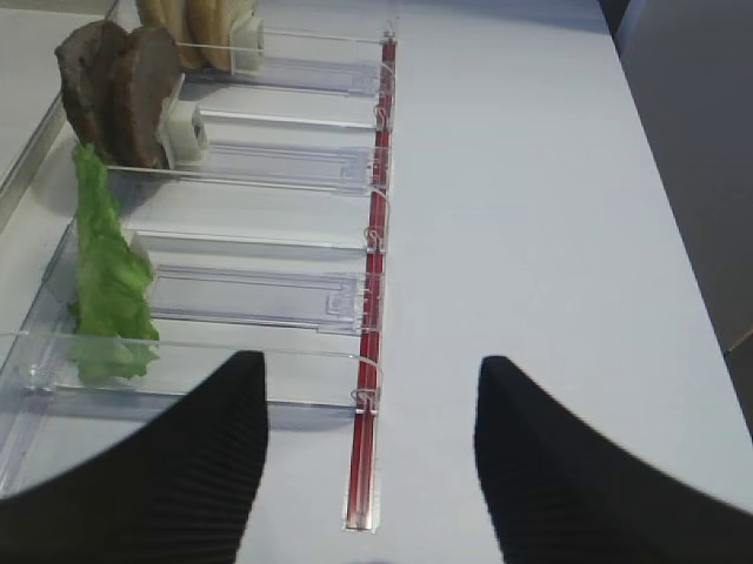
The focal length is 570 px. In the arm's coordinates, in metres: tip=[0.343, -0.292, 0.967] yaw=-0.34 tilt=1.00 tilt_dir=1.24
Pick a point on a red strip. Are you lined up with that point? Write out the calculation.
Red strip: pixel (374, 295)
Spot straight below the gripper: (382, 538)
Gap right in the image: about -0.004 m
Gap up in the image: about 0.132 m
Image right, in the arm's axes = (cos(yaw), sin(yaw)) = (cos(-0.34), sin(-0.34)) = (0.943, -0.333)
Image up, in the arm's axes = (-sin(yaw), cos(yaw)) = (0.333, 0.943)
Move = gap right * image right + gap up * image up = -0.004 * (0.943, -0.333) + 0.132 * (0.333, 0.943) = (0.040, 0.126) m
Target = tip + move = (0.343, -0.292) + (0.040, 0.126) = (0.383, -0.166) m
Length of the move = sqrt(0.040^2 + 0.126^2) = 0.132 m
Lined up (within 0.02 m)? 0.132 >= 0.02, so no
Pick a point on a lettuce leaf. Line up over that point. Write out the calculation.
Lettuce leaf: pixel (110, 276)
Spot straight below the gripper: (382, 538)
Gap right in the image: about -0.119 m
Gap up in the image: about 0.093 m
Image right, in the arm's axes = (cos(yaw), sin(yaw)) = (cos(-0.34), sin(-0.34)) = (0.943, -0.333)
Image up, in the arm's axes = (-sin(yaw), cos(yaw)) = (0.333, 0.943)
Move = gap right * image right + gap up * image up = -0.119 * (0.943, -0.333) + 0.093 * (0.333, 0.943) = (-0.081, 0.127) m
Target = tip + move = (0.343, -0.292) + (-0.081, 0.127) = (0.262, -0.165) m
Length of the move = sqrt((-0.081)^2 + 0.127^2) = 0.151 m
Already lined up (within 0.02 m)? 0.151 >= 0.02, so no
